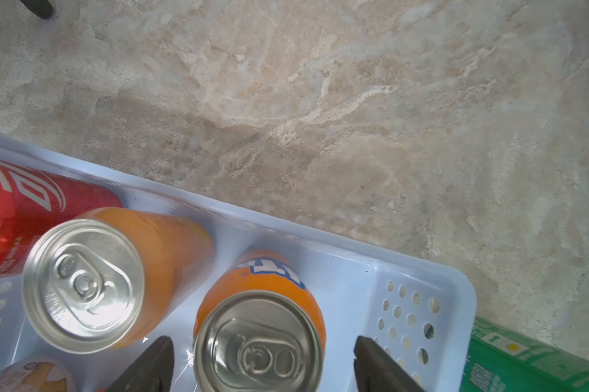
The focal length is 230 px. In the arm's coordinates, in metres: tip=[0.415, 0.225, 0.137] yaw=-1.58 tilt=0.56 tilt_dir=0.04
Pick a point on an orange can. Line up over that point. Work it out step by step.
Orange can: at (112, 268)
Spot straight below the gripper: (264, 344)
Gap right in the picture ≈ -0.067 m
Gap up in the picture ≈ 0.029 m
Picture right, in the arm's axes = (cos(yaw), sin(yaw)) = (cos(-1.58), sin(-1.58)) = (-0.009, -1.000)
Picture up, in the arm's axes = (-sin(yaw), cos(yaw)) = (1.000, -0.009)
Move = gap right * picture right + gap up * picture up = -0.067 * (-0.009, -1.000) + 0.029 * (1.000, -0.009) = (0.030, 0.067) m
Target = tip + move = (0.415, 0.225) + (0.030, 0.067) = (0.445, 0.292) m
Length of the move = sqrt(0.030^2 + 0.067^2) = 0.073 m
Lined up before the move (within 0.02 m)? 0.073 >= 0.02, so no
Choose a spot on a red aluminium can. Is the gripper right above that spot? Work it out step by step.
Red aluminium can: at (6, 200)
Spot straight below the gripper: (264, 344)
Gap right in the picture ≈ -0.132 m
Gap up in the picture ≈ 0.061 m
Picture right, in the arm's axes = (cos(yaw), sin(yaw)) = (cos(-1.58), sin(-1.58)) = (-0.009, -1.000)
Picture up, in the arm's axes = (-sin(yaw), cos(yaw)) = (1.000, -0.009)
Move = gap right * picture right + gap up * picture up = -0.132 * (-0.009, -1.000) + 0.061 * (1.000, -0.009) = (0.062, 0.131) m
Target = tip + move = (0.415, 0.225) + (0.062, 0.131) = (0.477, 0.356) m
Length of the move = sqrt(0.062^2 + 0.131^2) = 0.145 m
Lined up (within 0.02 m)? 0.145 >= 0.02, so no
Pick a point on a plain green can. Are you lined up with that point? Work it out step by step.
Plain green can: at (519, 373)
Spot straight below the gripper: (264, 344)
Gap right in the picture ≈ 0.144 m
Gap up in the picture ≈ -0.028 m
Picture right, in the arm's axes = (cos(yaw), sin(yaw)) = (cos(-1.58), sin(-1.58)) = (-0.009, -1.000)
Picture up, in the arm's axes = (-sin(yaw), cos(yaw)) = (1.000, -0.009)
Move = gap right * picture right + gap up * picture up = 0.144 * (-0.009, -1.000) + (-0.028) * (1.000, -0.009) = (-0.029, -0.144) m
Target = tip + move = (0.415, 0.225) + (-0.029, -0.144) = (0.386, 0.081) m
Length of the move = sqrt((-0.029)^2 + (-0.144)^2) = 0.147 m
Lined up (within 0.02 m)? 0.147 >= 0.02, so no
